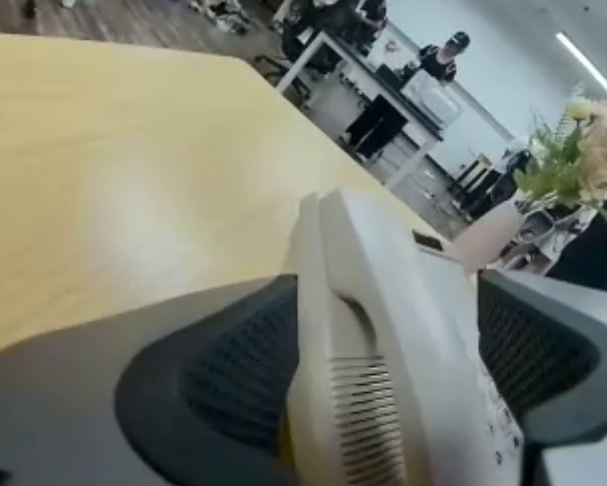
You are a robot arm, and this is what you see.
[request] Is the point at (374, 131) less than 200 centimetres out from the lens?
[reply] no
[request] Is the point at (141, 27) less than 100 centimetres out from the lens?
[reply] no
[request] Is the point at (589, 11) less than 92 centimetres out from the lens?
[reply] no
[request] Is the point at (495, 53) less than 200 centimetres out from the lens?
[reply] no
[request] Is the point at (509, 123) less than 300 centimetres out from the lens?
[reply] no
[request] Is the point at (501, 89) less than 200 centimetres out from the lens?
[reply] no
